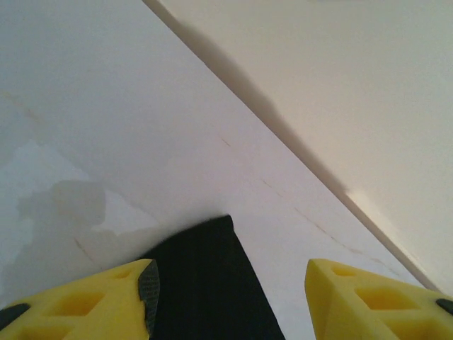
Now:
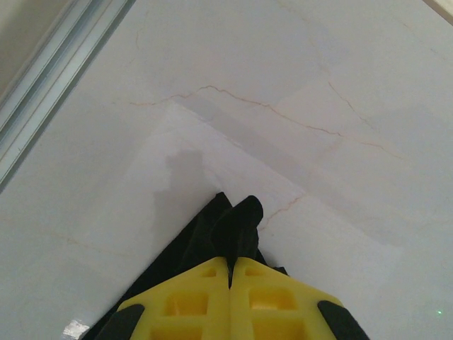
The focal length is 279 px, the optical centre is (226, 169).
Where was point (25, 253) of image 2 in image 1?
out of view
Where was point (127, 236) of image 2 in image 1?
out of view
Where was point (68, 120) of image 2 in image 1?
out of view
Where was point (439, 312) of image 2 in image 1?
out of view
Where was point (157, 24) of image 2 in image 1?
out of view
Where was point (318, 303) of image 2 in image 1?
on the gripper
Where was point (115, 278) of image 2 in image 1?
out of view
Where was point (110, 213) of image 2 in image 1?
out of view
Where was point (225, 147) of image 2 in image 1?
out of view
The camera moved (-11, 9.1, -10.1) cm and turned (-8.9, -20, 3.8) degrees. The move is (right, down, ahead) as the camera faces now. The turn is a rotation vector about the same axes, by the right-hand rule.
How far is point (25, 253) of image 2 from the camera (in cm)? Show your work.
In image 1: out of view, so can't triangulate
Depth by eye ~ 21.4 cm
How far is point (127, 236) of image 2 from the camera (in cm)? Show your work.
In image 1: out of view, so can't triangulate
Depth by eye ~ 22.5 cm
